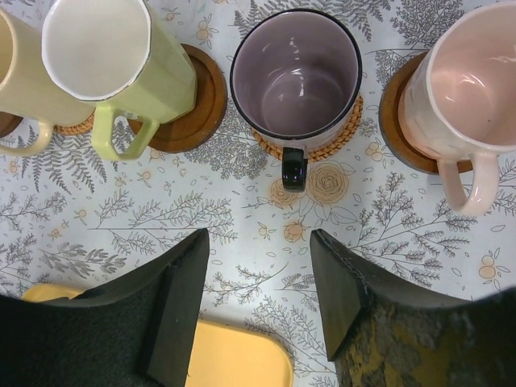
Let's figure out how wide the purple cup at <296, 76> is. approx. 88 millimeters
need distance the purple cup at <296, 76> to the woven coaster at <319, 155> approx. 75 millimeters
